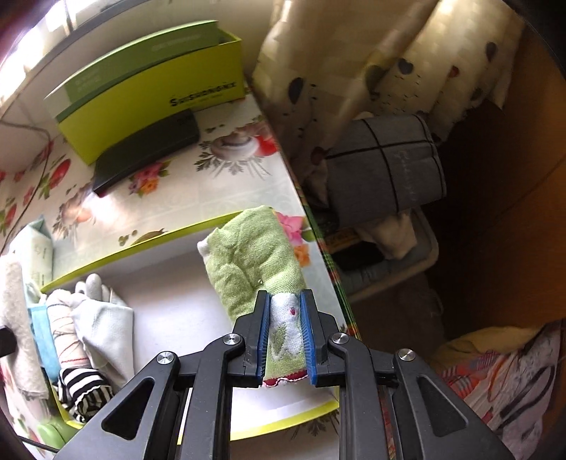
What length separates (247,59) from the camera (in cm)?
25.5

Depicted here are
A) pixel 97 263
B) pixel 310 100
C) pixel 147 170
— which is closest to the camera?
pixel 97 263

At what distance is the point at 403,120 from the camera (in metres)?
0.42

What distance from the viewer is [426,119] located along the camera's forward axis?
1.472ft

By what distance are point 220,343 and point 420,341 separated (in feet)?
3.11

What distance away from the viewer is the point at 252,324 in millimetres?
91

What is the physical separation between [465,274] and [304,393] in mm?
766

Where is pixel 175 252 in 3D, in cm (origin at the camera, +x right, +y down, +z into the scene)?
(-9.0, 1.0, 16.7)

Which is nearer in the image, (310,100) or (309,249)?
(309,249)

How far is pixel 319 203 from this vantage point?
0.45m

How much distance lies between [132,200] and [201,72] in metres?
0.18

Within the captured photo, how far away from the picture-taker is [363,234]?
0.49 meters

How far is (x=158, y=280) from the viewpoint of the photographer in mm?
165

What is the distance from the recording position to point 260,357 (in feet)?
0.24

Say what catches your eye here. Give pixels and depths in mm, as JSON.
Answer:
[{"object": "green towel", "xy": [255, 258], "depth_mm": 132}]

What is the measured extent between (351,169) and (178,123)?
334 mm

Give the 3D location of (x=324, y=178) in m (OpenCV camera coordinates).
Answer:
(0.084, -0.123, 0.413)

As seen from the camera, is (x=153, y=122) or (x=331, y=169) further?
(x=331, y=169)
